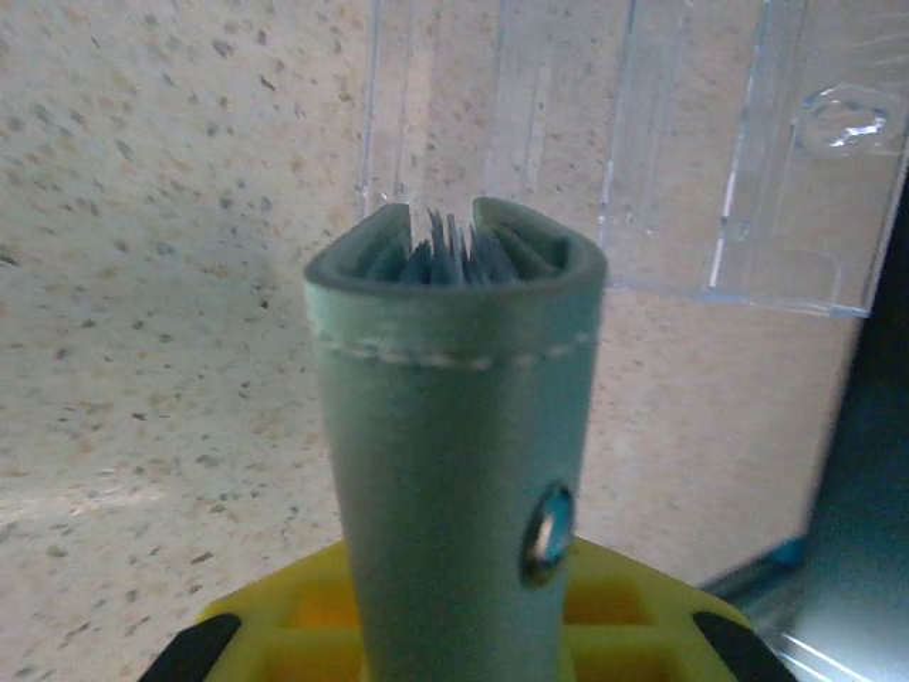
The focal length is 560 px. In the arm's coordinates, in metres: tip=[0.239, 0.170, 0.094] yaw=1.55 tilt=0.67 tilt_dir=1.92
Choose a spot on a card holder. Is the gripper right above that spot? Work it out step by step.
Card holder: at (455, 471)
Spot straight below the gripper: (291, 415)
Offset right in the picture: about -0.025 m, ignoring height (the point only appears right of the landing spot because of the viewpoint)
Offset up in the picture: about 0.034 m, ignoring height (the point only appears below the landing spot because of the viewpoint)
Picture right, in the arm's axes = (cos(yaw), sin(yaw)) = (cos(1.55), sin(1.55)) = (0.021, 1.000)
Picture up, in the arm's axes = (-sin(yaw), cos(yaw)) = (-1.000, 0.021)
Move = offset right * picture right + offset up * picture up = -0.025 * (0.021, 1.000) + 0.034 * (-1.000, 0.021) = (-0.035, -0.024) m
Goal = tip + move = (0.239, 0.170) + (-0.035, -0.024) = (0.204, 0.146) m
Length of the move = sqrt((-0.035)^2 + (-0.024)^2) = 0.042 m
Lined up (within 0.02 m)? 0.042 >= 0.02, so no
